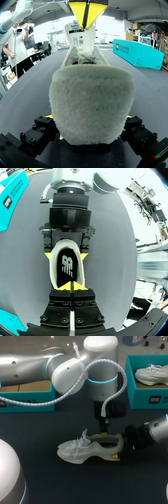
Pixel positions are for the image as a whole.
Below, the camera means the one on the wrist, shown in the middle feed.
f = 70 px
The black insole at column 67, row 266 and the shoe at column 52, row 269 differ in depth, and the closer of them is the shoe.
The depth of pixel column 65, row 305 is 5.9 centimeters.
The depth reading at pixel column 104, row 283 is 27.4 centimeters.
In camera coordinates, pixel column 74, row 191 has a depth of 10.5 centimeters.
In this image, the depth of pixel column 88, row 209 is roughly 29.2 centimeters.
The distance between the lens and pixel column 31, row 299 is 18.2 centimeters.
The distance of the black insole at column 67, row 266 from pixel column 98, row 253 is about 13.0 centimeters.
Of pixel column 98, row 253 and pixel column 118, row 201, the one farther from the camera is pixel column 118, row 201.
